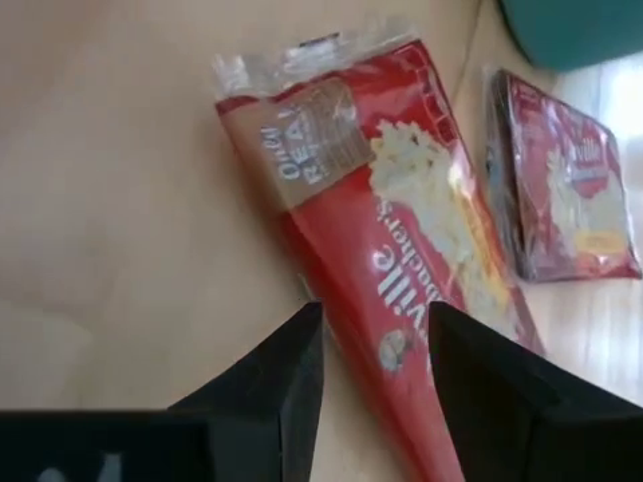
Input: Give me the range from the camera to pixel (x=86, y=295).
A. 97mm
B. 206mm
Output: A.
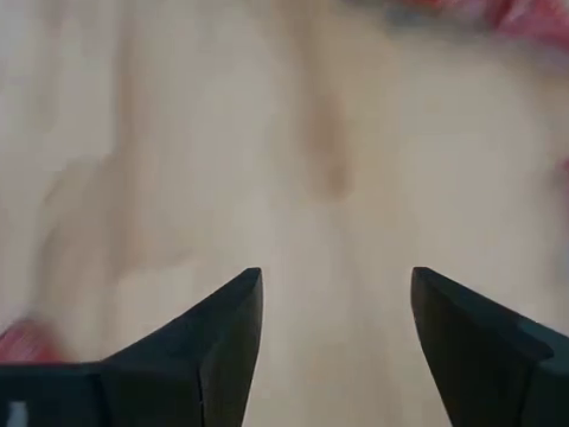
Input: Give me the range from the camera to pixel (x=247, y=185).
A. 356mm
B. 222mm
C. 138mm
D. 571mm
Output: B.
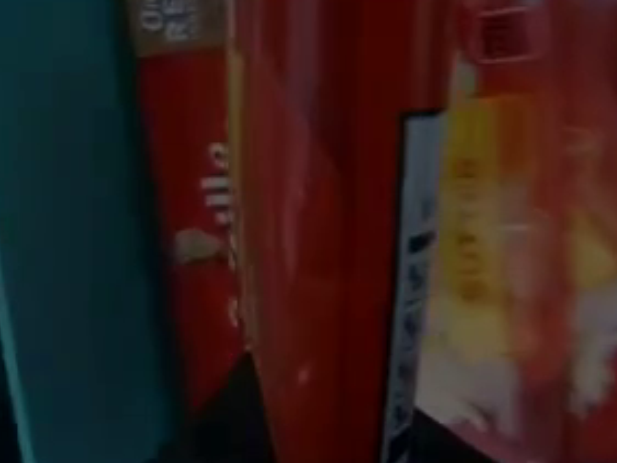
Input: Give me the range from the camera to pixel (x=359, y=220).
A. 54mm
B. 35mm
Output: A.
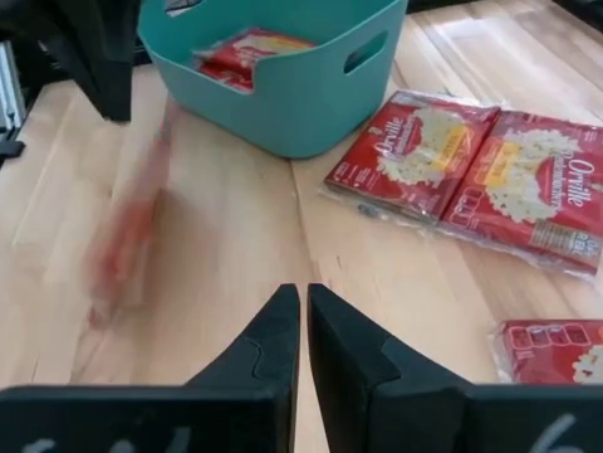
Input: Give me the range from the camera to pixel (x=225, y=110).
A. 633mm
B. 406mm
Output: B.
